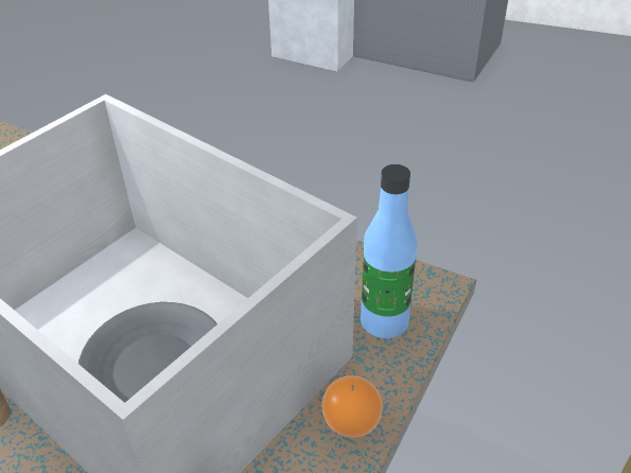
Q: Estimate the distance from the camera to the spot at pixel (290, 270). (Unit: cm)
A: 64.5 centimeters.
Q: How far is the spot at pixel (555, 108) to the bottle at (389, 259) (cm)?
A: 211.7 centimeters.
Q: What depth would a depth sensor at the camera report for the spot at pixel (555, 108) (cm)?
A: 266.7 centimeters.
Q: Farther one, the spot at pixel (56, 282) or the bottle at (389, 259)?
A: The spot at pixel (56, 282).
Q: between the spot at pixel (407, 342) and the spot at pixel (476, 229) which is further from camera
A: The spot at pixel (476, 229).
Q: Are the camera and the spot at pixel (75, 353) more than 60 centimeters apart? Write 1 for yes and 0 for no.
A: 1
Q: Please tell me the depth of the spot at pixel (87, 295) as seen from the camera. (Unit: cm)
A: 92.2 centimeters.
